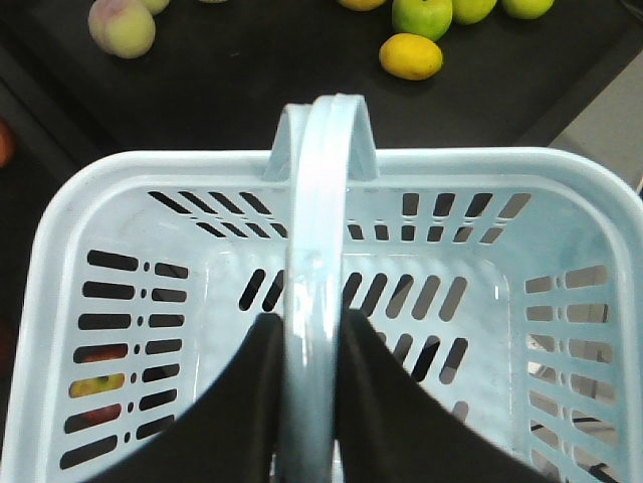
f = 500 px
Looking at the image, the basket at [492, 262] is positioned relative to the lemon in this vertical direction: down.
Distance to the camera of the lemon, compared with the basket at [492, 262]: farther.
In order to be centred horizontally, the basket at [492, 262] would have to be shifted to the left.
